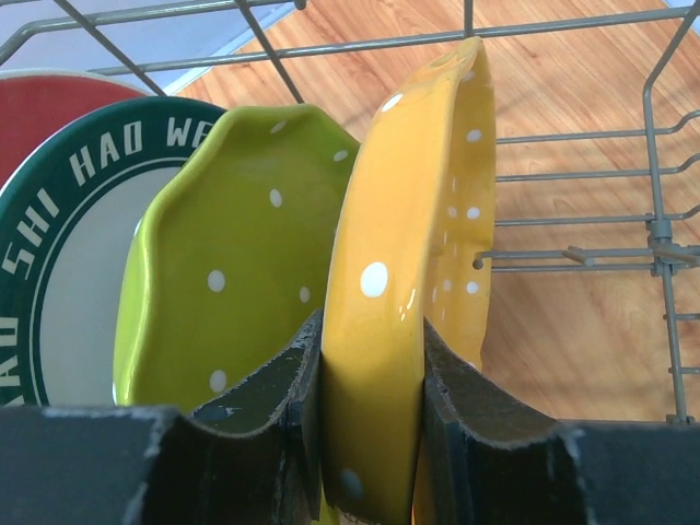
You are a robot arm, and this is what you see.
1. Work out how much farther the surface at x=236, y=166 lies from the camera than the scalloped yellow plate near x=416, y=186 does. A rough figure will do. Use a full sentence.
Measured from the camera, the surface at x=236, y=166 sits behind the scalloped yellow plate near x=416, y=186 by 6 cm.
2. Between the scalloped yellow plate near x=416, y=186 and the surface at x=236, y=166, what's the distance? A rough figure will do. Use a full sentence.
Between the scalloped yellow plate near x=416, y=186 and the surface at x=236, y=166, the distance is 8 cm.
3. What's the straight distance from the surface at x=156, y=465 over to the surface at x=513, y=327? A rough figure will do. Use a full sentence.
The real-world distance between the surface at x=156, y=465 and the surface at x=513, y=327 is approximately 29 cm.
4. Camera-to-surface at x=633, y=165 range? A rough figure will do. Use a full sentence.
From the lens, the surface at x=633, y=165 is about 30 cm away.
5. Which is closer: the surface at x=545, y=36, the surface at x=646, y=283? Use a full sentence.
From the camera's viewpoint, the closer of the surface at x=545, y=36 and the surface at x=646, y=283 is the surface at x=646, y=283.
